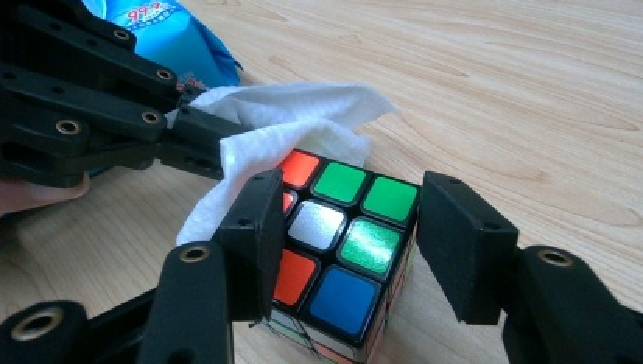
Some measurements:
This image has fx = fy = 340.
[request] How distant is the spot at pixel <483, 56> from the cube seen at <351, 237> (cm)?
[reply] ~22.0 cm
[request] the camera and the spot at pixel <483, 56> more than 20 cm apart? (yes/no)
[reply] Yes
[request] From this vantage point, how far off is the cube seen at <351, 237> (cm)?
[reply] ~9.0 cm
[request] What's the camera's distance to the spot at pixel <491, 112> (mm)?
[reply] ~209 mm
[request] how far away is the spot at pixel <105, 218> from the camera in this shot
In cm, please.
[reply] ~19.2 cm
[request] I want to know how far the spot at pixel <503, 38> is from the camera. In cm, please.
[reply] ~25.9 cm
